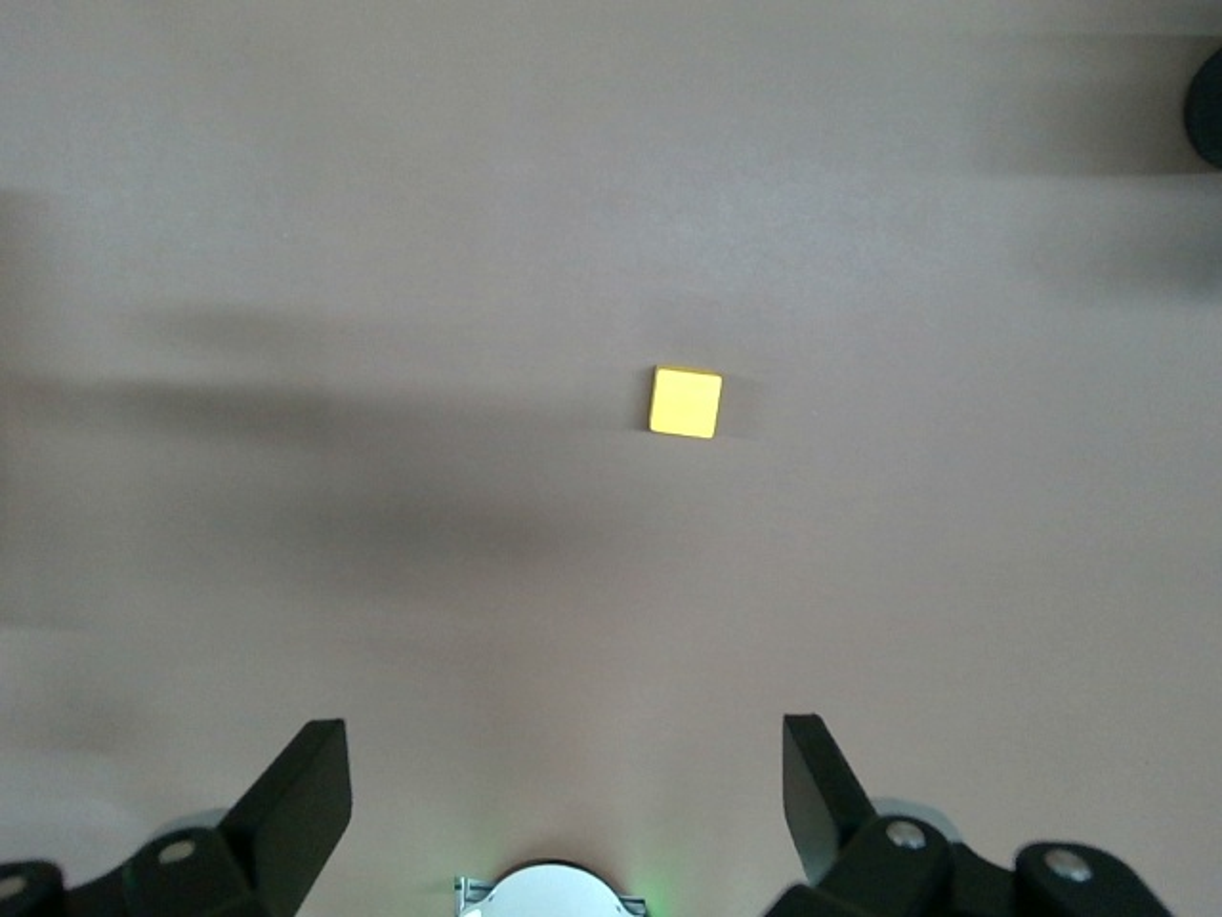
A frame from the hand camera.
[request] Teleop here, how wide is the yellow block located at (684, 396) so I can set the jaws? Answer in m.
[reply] 0.050 metres
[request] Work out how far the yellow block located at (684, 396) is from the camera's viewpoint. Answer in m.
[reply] 0.569 metres
